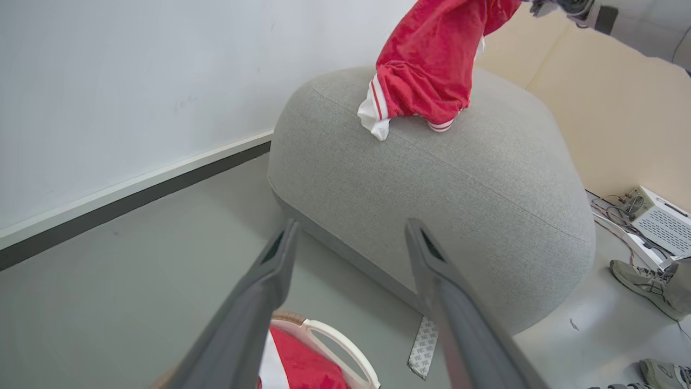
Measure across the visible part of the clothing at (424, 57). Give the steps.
Physical size: about 14.2 cm
Endpoints: (388, 39), (471, 81)
Apparent size = sqrt((471 - 388)^2 + (81 - 39)^2) = 93 px
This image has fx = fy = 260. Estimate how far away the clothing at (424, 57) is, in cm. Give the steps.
Depth = focal length * physical size / apparent size = 260 * 14.2 / 93 = 39.7 cm
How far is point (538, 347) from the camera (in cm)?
59.3
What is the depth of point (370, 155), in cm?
39.8
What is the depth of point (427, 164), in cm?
37.8
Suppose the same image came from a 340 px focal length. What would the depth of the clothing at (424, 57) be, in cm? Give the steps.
Depth = focal length * physical size / apparent size = 340 * 14.2 / 93 = 51.9 cm
